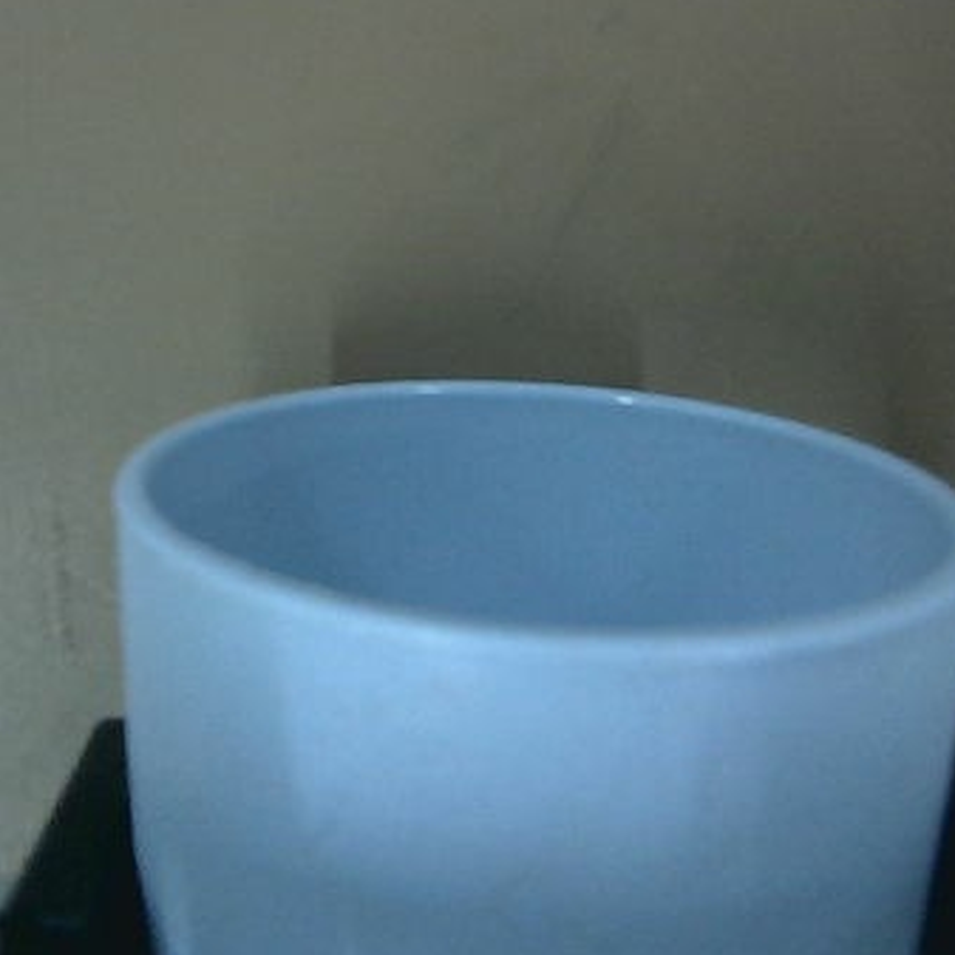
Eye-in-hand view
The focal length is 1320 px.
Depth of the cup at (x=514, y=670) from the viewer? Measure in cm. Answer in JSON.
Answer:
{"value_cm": 10}
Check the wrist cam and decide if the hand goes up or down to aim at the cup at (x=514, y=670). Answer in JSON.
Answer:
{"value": "up"}
